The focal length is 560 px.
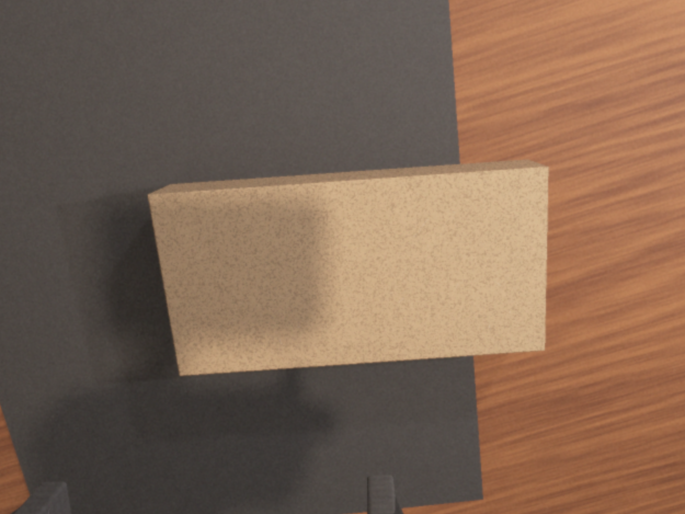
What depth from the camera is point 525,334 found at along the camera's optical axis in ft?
1.059

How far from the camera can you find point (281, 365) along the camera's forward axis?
33.2cm

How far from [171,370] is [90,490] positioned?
11.4 centimetres

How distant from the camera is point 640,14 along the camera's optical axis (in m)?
0.312

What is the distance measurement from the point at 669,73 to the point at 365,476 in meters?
0.327

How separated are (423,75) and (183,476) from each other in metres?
0.316

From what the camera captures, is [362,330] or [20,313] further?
[20,313]

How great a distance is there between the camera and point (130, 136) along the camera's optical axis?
33.8cm

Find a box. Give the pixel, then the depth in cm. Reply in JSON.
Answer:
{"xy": [354, 265], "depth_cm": 31.4}

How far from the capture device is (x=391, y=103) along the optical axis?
0.328m

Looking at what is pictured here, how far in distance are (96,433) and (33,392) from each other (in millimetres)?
50

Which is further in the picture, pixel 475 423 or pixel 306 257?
pixel 475 423

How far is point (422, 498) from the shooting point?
0.402m

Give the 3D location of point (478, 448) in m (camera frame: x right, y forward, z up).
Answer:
(0.096, 0.390, -0.135)

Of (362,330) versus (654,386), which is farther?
(654,386)

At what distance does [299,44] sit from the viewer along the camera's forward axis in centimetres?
32.1

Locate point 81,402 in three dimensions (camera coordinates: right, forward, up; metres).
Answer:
(-0.176, 0.388, -0.099)

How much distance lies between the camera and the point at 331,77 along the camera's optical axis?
32.5 centimetres
